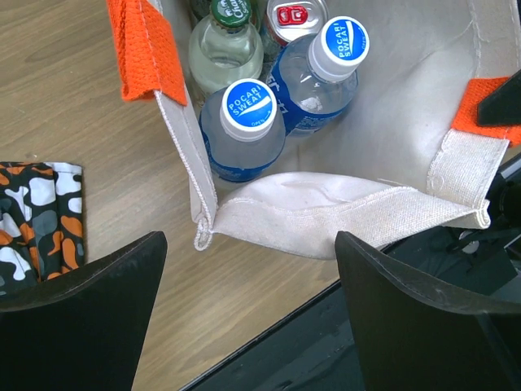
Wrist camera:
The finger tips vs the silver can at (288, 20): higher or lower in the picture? In the picture, the finger tips appear lower than the silver can at (288, 20).
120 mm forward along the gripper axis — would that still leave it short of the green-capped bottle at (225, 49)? yes
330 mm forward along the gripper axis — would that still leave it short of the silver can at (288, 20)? no
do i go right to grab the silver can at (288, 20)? yes
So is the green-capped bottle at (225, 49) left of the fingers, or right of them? For the green-capped bottle at (225, 49), it's left.
